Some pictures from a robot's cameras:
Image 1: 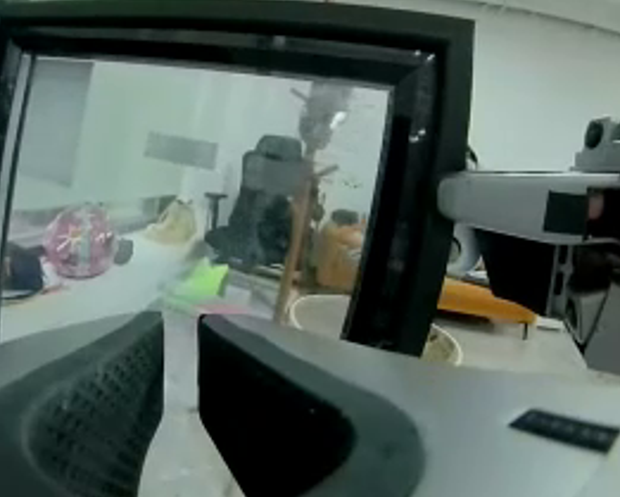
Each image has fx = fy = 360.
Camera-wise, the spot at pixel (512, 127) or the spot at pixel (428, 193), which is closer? spot at pixel (428, 193)
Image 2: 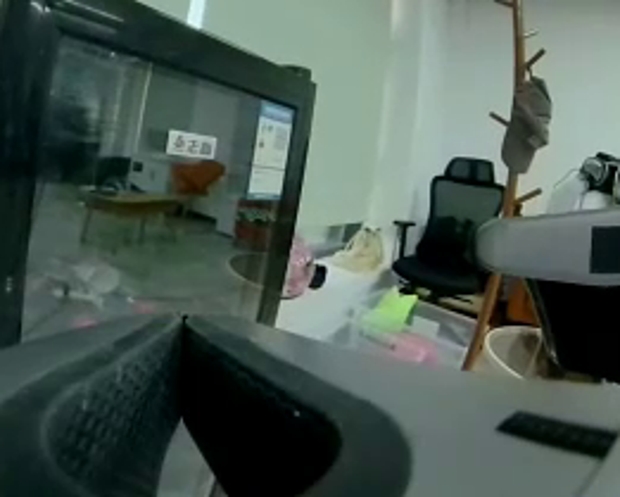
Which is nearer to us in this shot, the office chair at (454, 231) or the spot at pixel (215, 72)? spot at pixel (215, 72)
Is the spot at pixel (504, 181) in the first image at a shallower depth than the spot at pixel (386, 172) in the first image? Yes.
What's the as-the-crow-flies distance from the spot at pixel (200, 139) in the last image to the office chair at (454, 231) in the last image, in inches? 98.9
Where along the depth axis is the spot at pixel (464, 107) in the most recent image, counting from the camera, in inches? 123.2
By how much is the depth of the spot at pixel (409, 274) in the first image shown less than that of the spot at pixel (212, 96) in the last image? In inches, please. 3.5
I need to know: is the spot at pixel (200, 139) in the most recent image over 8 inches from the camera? Yes.
